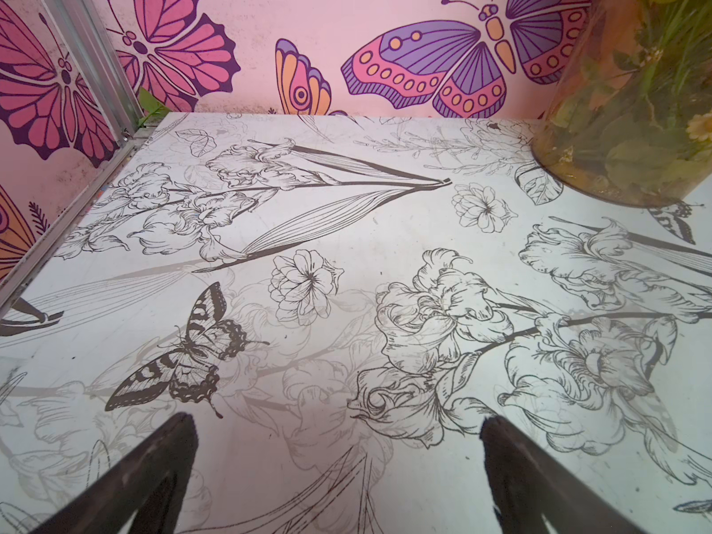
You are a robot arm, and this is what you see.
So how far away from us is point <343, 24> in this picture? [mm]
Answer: About 348 mm from the camera.
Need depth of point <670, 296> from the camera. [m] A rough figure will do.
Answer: The depth is 0.23 m.
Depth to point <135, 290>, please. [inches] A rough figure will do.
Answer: About 8 in.
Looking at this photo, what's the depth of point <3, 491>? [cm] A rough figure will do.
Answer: About 14 cm from the camera.
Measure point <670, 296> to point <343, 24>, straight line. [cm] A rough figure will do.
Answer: Around 39 cm.
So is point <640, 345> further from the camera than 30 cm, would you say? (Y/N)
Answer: N
